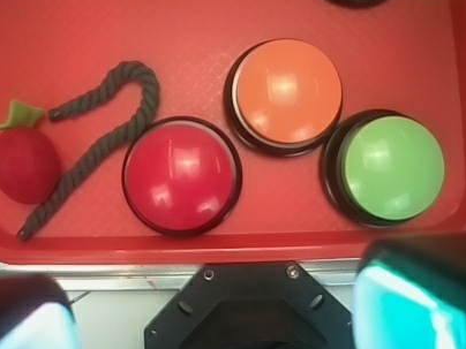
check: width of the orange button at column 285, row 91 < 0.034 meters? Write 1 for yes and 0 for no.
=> 0
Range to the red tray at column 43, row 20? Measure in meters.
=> 0.288 meters
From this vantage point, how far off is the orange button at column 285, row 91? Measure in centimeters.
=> 25.6 centimeters
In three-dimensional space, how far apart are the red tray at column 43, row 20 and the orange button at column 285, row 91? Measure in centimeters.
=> 19.4 centimeters
